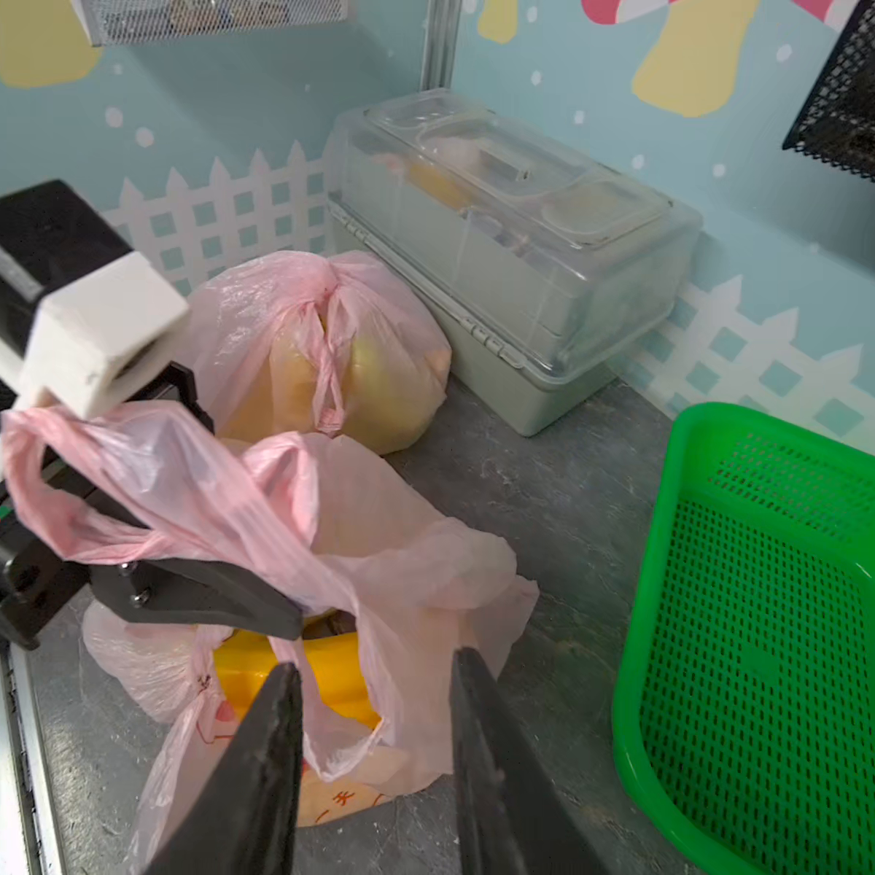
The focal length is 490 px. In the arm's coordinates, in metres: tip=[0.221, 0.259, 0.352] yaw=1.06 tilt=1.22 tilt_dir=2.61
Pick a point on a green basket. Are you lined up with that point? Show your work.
Green basket: at (665, 682)
Going straight down, the gripper lands at: (344, 855)
Offset right in the image: about 0.271 m
Offset up in the image: about 0.109 m
Image right, in the arm's axes = (cos(yaw), sin(yaw)) = (cos(1.06), sin(1.06)) = (0.489, 0.872)
Image up, in the arm's axes = (-sin(yaw), cos(yaw)) = (-0.872, 0.489)
Move = offset right * image right + offset up * image up = 0.271 * (0.489, 0.872) + 0.109 * (-0.872, 0.489) = (0.037, 0.290) m
New position = tip + move = (0.221, 0.259) + (0.037, 0.290) = (0.258, 0.549) m
Distance to move = sqrt(0.037^2 + 0.290^2) = 0.292 m
Lined up (within 0.02 m)? 0.292 >= 0.02, so no
